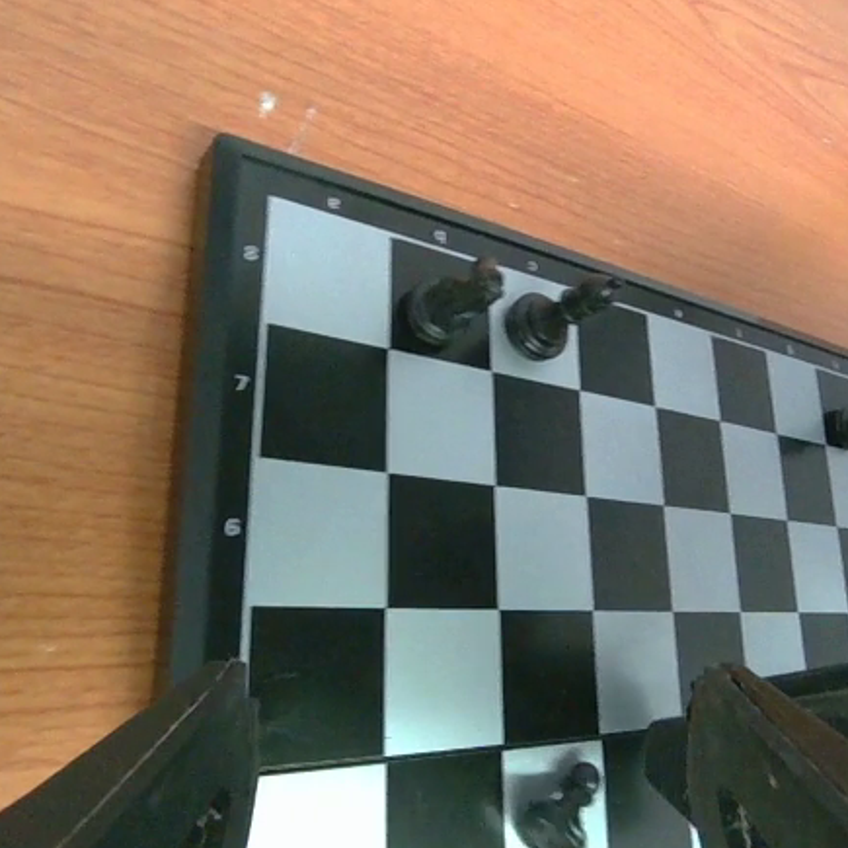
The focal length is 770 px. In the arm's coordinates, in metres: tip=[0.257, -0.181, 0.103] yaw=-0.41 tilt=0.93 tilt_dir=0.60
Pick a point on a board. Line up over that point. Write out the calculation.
Board: at (476, 560)
Where the gripper would land: (261, 701)
Error right in the picture ≈ 0.052 m
Error up in the picture ≈ 0.033 m
Picture right, in the arm's axes = (cos(yaw), sin(yaw)) = (cos(-0.41), sin(-0.41)) = (0.917, -0.399)
Picture up, in the arm's axes = (-sin(yaw), cos(yaw)) = (0.399, 0.917)
Move = error right * picture right + error up * picture up = 0.052 * (0.917, -0.399) + 0.033 * (0.399, 0.917) = (0.061, 0.010) m
New position = tip + move = (0.257, -0.181) + (0.061, 0.010) = (0.318, -0.171) m
Length of the move = sqrt(0.061^2 + 0.010^2) = 0.062 m
Already lined up (within 0.02 m)? 0.062 >= 0.02, so no
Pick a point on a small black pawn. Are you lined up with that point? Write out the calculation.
Small black pawn: at (550, 827)
Where the gripper would land: (261, 701)
Error right in the picture ≈ 0.072 m
Error up in the picture ≈ -0.030 m
Picture right, in the arm's axes = (cos(yaw), sin(yaw)) = (cos(-0.41), sin(-0.41)) = (0.917, -0.399)
Picture up, in the arm's axes = (-sin(yaw), cos(yaw)) = (0.399, 0.917)
Move = error right * picture right + error up * picture up = 0.072 * (0.917, -0.399) + (-0.030) * (0.399, 0.917) = (0.054, -0.056) m
New position = tip + move = (0.257, -0.181) + (0.054, -0.056) = (0.311, -0.237) m
Length of the move = sqrt(0.054^2 + (-0.056)^2) = 0.078 m
Lined up (within 0.02 m)? 0.078 >= 0.02, so no
